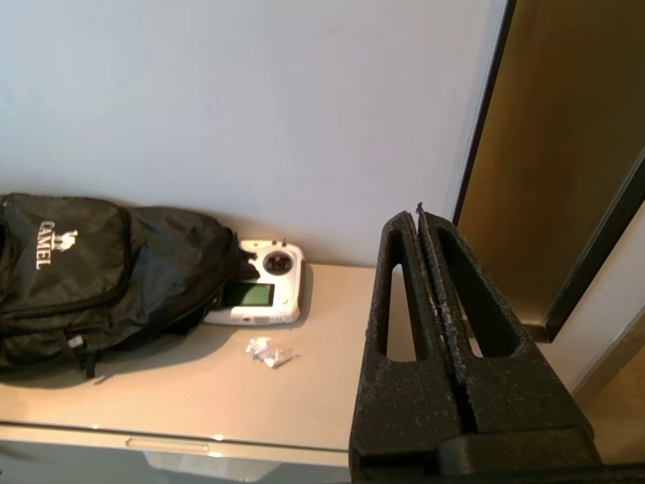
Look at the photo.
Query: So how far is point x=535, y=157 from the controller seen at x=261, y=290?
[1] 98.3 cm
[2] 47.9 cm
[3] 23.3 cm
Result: [2]
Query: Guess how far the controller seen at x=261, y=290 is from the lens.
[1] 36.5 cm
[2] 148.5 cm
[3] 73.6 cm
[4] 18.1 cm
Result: [3]
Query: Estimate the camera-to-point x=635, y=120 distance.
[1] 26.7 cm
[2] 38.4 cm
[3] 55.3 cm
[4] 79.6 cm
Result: [3]
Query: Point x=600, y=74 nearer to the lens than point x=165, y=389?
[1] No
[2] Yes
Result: [2]
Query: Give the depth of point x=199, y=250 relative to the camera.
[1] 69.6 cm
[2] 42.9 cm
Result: [1]
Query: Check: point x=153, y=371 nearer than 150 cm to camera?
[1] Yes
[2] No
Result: [1]
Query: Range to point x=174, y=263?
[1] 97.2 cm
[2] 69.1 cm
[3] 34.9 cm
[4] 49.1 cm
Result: [2]
